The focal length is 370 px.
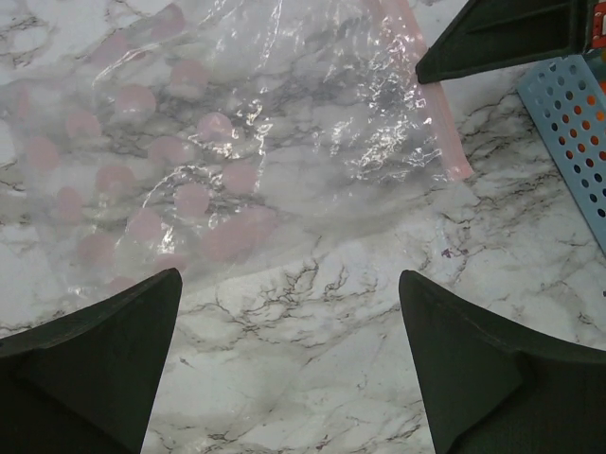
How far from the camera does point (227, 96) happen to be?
371 millimetres

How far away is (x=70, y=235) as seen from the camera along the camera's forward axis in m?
0.340

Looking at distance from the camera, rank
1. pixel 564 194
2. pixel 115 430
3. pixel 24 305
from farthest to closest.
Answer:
pixel 564 194, pixel 24 305, pixel 115 430

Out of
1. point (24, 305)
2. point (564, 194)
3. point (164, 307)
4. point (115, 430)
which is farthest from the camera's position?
point (564, 194)

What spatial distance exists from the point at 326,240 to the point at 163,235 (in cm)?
15.1

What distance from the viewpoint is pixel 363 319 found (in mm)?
331

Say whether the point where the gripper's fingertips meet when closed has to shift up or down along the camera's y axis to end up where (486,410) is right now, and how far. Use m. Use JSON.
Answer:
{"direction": "down", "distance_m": 0.020}

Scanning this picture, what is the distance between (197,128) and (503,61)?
0.268 m

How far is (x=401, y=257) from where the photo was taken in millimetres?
343

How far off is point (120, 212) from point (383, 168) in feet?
0.827

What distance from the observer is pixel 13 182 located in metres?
0.349

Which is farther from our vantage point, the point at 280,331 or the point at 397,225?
the point at 397,225

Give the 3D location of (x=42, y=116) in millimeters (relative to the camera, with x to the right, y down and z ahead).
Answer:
(-261, -114, 363)

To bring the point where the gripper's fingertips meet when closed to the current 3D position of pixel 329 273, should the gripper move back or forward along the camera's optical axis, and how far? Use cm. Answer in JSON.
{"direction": "forward", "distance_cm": 18.9}

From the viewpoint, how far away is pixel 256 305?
1.087 feet

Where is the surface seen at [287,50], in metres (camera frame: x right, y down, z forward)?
(-0.019, -0.188, 0.383)

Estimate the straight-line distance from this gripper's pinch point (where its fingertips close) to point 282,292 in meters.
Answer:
0.189

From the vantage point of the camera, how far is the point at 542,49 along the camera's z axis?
20.4 cm

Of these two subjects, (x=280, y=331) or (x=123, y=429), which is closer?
(x=123, y=429)

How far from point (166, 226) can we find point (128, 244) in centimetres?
3.8

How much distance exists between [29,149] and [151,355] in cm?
34.3

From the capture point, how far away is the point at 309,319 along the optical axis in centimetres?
33.0

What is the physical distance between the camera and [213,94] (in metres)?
0.372

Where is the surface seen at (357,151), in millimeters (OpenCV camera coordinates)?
(50, -78, 362)

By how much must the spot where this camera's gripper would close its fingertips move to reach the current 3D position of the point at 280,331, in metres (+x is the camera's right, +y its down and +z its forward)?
(-0.016, 0.069, 0.178)

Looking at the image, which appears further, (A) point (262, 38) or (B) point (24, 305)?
(A) point (262, 38)

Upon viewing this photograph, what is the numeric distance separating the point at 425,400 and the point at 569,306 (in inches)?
11.68
